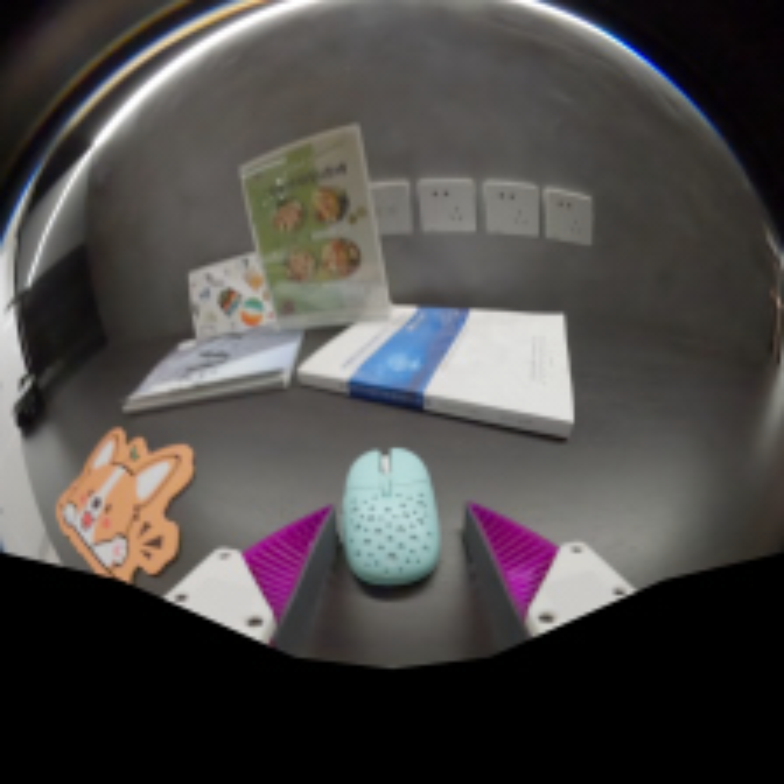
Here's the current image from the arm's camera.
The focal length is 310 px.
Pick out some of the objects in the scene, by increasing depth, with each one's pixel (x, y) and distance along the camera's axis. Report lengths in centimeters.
mint green computer mouse: [390, 530]; 15.4 cm
white book: [509, 369]; 30.7 cm
white wall socket: [568, 215]; 36.9 cm
white wall socket: [509, 208]; 39.1 cm
white book: [246, 362]; 40.9 cm
white wall socket: [446, 204]; 41.0 cm
white wall socket: [393, 208]; 42.8 cm
white patterned card: [232, 295]; 52.6 cm

